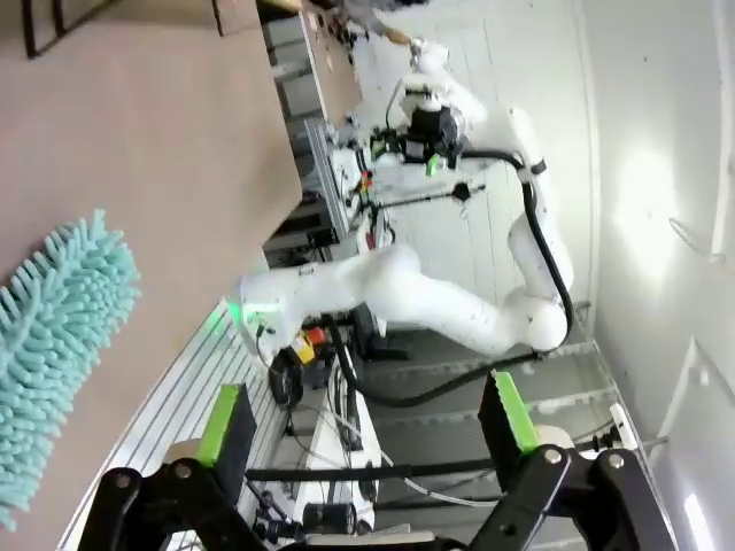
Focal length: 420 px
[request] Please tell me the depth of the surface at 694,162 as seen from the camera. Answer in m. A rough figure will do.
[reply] 1.71 m
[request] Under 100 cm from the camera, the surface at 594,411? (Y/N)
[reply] N
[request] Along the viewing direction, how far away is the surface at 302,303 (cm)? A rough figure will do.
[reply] 88 cm
